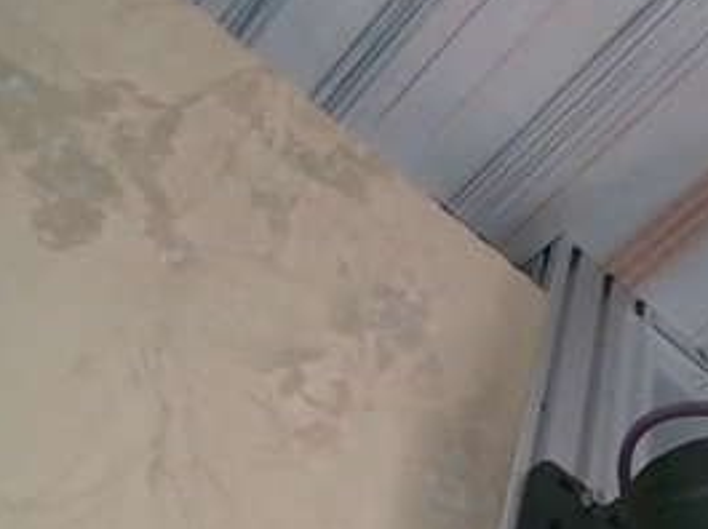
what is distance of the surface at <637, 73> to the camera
Depth: 24.8 in.
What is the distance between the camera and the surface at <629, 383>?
25.1 in.
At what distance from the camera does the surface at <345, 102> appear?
Roughly 27.3 in.
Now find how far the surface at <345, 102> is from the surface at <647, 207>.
Close to 8.3 in.
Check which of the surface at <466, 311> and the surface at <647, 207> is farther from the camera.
The surface at <647, 207> is deeper.
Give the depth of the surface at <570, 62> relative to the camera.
I'd estimate 25.1 in.
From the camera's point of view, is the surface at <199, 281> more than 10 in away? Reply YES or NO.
YES.
